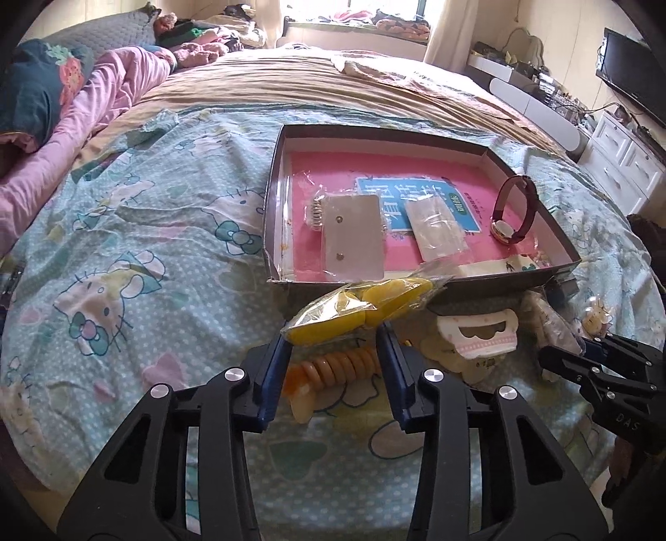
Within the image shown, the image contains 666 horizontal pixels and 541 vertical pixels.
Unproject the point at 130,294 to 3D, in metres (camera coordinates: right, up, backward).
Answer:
(-0.155, -0.022, -0.150)

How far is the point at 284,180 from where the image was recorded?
0.249 meters

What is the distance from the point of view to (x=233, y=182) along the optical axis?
0.246m

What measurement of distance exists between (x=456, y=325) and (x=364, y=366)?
61mm

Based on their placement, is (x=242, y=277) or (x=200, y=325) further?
(x=242, y=277)

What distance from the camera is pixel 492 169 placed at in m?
0.309

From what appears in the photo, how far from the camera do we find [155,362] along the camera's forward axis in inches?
4.93

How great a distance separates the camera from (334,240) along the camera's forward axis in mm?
174

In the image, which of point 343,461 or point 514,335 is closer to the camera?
point 343,461

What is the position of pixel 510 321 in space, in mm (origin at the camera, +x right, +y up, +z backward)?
(128, -40, -149)

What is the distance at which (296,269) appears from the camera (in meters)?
0.187

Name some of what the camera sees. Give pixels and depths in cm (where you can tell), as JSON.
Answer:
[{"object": "shallow cardboard box", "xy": [273, 199]}, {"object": "brown-strap watch", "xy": [514, 207], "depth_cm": 27.7}, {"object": "orange spiral hair tie", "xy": [333, 366]}]

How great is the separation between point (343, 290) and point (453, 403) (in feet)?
0.224

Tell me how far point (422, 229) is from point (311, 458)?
0.619ft

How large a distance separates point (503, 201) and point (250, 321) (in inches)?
10.70

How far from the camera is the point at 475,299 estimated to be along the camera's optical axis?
0.180m

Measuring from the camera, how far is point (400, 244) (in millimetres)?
210
